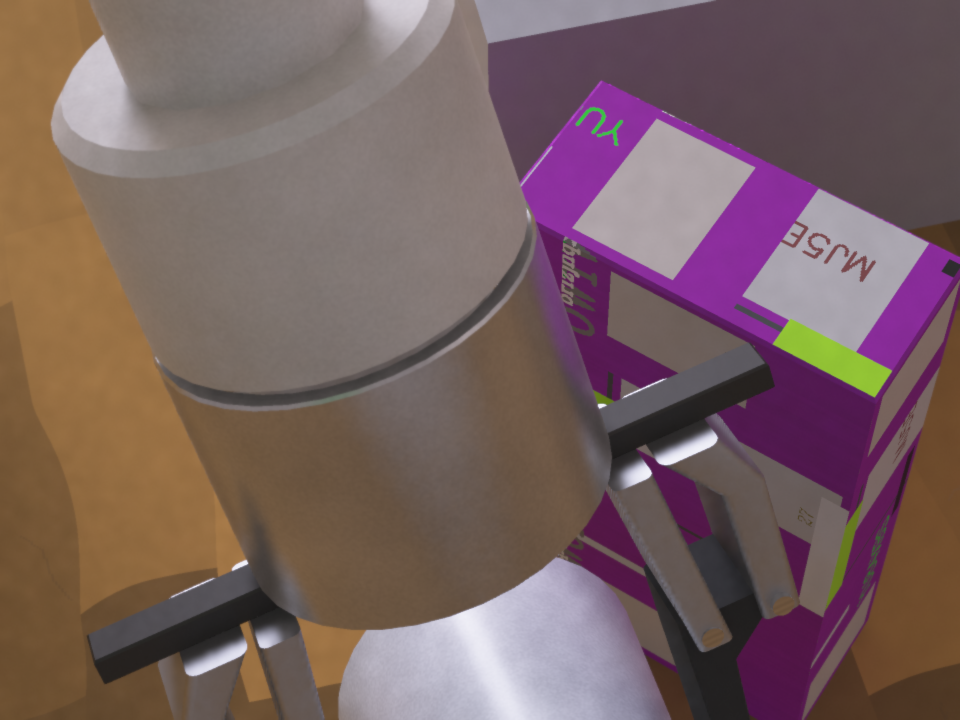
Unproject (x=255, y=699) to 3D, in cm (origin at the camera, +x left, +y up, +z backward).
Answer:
(5.8, -8.8, -61.5)

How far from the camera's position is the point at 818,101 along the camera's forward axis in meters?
0.629

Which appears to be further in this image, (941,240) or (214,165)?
(941,240)

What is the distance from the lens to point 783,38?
60.3 cm

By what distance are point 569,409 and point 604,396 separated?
0.402 feet

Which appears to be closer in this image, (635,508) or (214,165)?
(214,165)

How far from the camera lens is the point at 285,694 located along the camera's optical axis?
16.91 inches

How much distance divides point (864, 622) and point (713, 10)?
0.165 meters

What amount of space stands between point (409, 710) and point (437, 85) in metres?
0.172

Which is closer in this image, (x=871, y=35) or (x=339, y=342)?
(x=339, y=342)

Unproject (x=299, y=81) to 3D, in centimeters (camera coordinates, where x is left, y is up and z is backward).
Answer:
(2.8, 4.3, -36.2)

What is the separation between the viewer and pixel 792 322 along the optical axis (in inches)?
18.75

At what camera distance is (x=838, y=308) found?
478 mm

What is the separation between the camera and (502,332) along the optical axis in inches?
15.22

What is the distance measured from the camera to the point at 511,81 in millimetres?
592

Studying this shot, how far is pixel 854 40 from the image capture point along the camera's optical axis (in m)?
0.611

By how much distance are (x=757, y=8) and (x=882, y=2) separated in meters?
0.034
